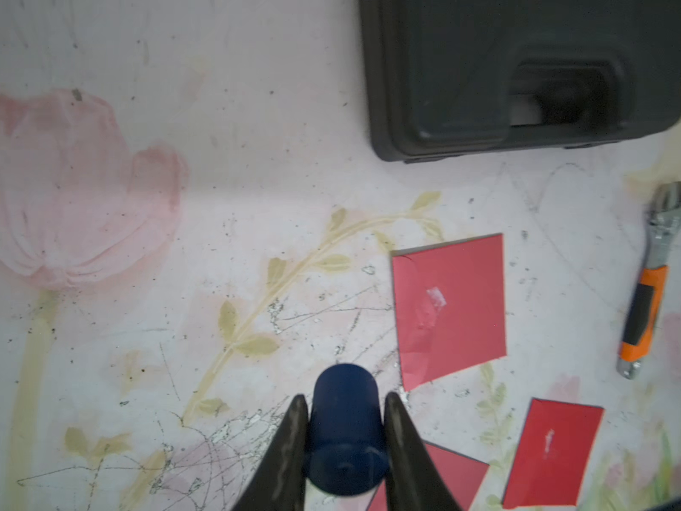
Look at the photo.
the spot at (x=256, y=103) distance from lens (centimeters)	19
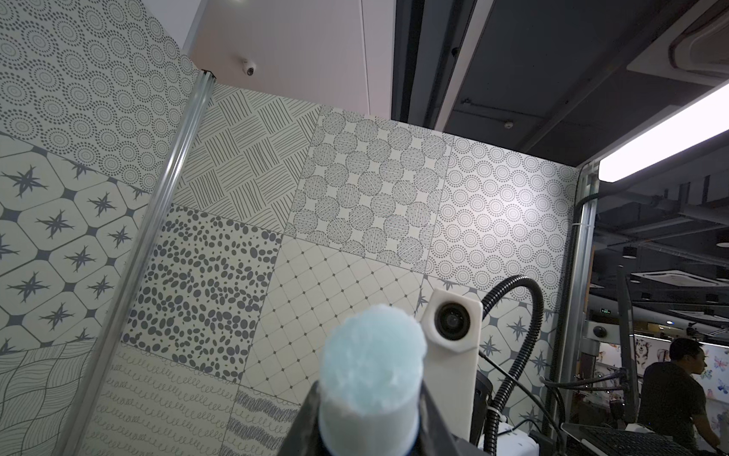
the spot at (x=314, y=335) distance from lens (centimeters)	67
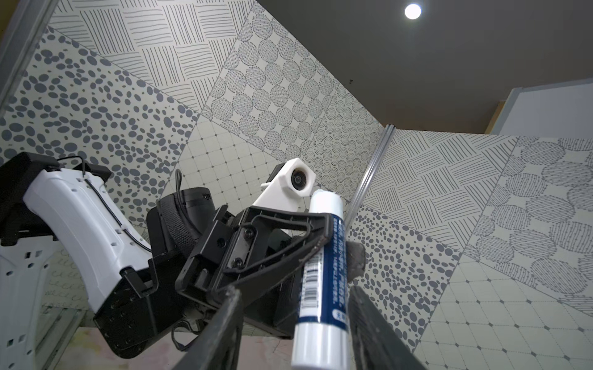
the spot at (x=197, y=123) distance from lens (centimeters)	57
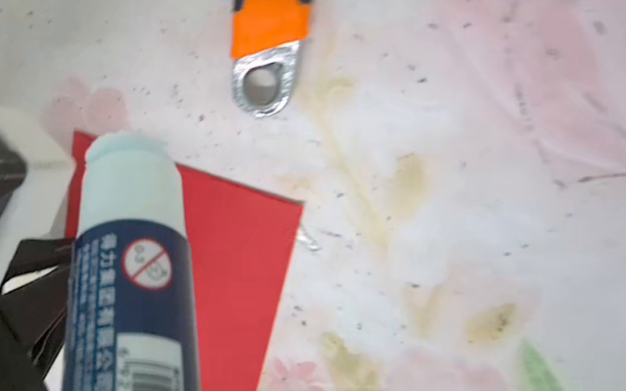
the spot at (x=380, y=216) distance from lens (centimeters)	23
